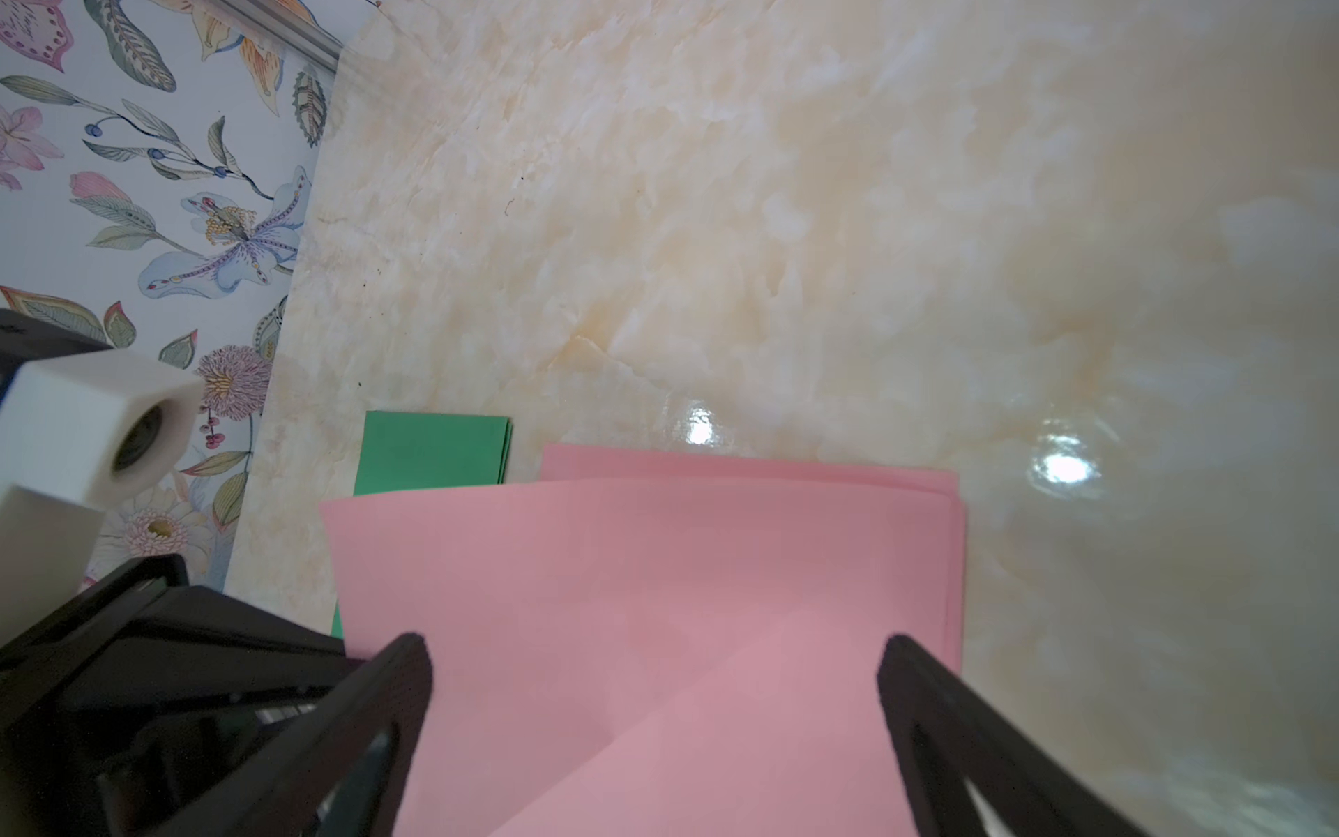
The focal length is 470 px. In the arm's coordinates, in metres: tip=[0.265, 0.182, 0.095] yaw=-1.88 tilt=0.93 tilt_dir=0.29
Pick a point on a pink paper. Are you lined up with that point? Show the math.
Pink paper: at (760, 568)
Where the gripper would land if lowered vertically: (799, 617)
Offset right in the image ≈ -0.013 m
Offset up in the image ≈ 0.014 m
Image right, in the arm's axes = (cos(yaw), sin(yaw)) = (cos(-1.88), sin(-1.88)) = (-0.304, -0.953)
Image up, in the arm's axes = (-sin(yaw), cos(yaw)) = (0.953, -0.304)
Move = offset right × image right + offset up × image up = -0.013 × (-0.304, -0.953) + 0.014 × (0.953, -0.304) = (0.017, 0.008) m
Target = tip + move = (0.265, 0.182) + (0.017, 0.008) = (0.282, 0.190) m
Length of the move = √(0.017² + 0.008²) = 0.019 m
Lined up (within 0.02 m)? 0.019 < 0.02, so yes
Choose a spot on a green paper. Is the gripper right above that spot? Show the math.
Green paper: at (420, 448)
Where the gripper would land if lowered vertically: (799, 617)
Offset right in the image ≈ -0.268 m
Offset up in the image ≈ 0.078 m
Image right, in the arm's axes = (cos(yaw), sin(yaw)) = (cos(-1.88), sin(-1.88)) = (-0.304, -0.953)
Image up, in the arm's axes = (-sin(yaw), cos(yaw)) = (0.953, -0.304)
Move = offset right × image right + offset up × image up = -0.268 × (-0.304, -0.953) + 0.078 × (0.953, -0.304) = (0.156, 0.232) m
Target = tip + move = (0.265, 0.182) + (0.156, 0.232) = (0.421, 0.414) m
Length of the move = √(0.156² + 0.232²) = 0.280 m
Lined up (within 0.02 m)? 0.280 ≥ 0.02, so no
